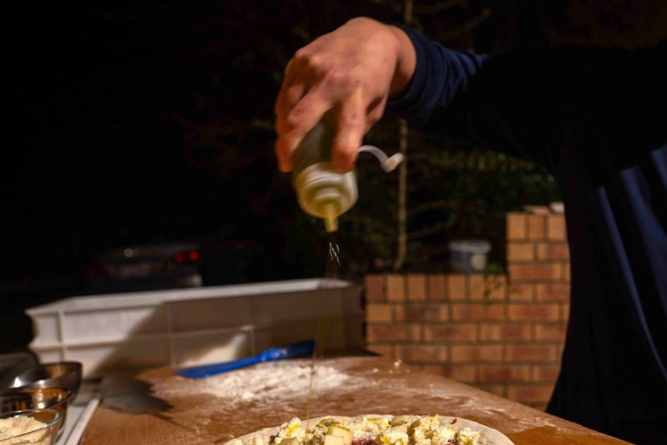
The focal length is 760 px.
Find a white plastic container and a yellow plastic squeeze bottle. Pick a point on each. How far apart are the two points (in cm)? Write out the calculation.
White plastic container: pixel (192, 324), depth ≈ 122.0 cm
Yellow plastic squeeze bottle: pixel (326, 177), depth ≈ 68.0 cm
Offset across the image ≈ 30.7 cm
Depth offset = 122.0 − 68.0 = 54.0 cm
Distance = √(offset across the image² + depth offset²) = √(30.7² + 54.0²) = 62.1 cm
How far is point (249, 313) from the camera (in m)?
1.261
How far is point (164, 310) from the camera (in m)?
1.204
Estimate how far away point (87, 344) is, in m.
1.172
